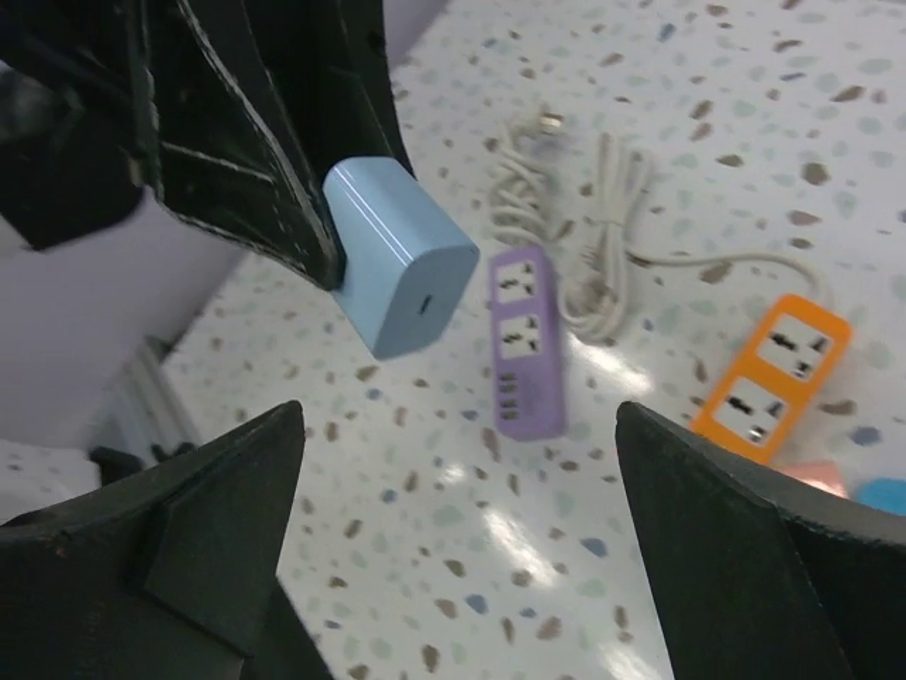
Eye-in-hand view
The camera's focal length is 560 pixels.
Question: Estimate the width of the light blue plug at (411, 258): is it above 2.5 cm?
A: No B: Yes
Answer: B: Yes

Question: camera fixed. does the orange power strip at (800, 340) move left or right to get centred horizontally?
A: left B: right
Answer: A: left

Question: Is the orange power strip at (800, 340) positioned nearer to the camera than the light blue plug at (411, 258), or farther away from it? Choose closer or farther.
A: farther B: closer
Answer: A: farther

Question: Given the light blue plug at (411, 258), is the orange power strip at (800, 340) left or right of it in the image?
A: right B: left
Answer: A: right

